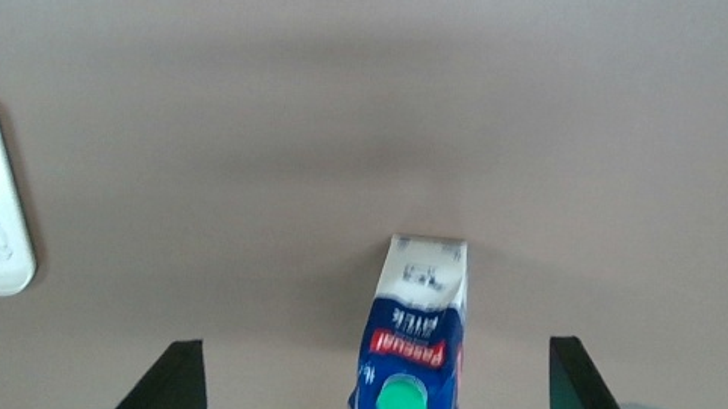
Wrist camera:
Up or down, and how much, to bring the fingers in line with the green cap in the wrist camera picture? Answer in a sentence.
On the wrist cam picture, the green cap is away from where the fingers aim, vertically, by 15.2 centimetres down.

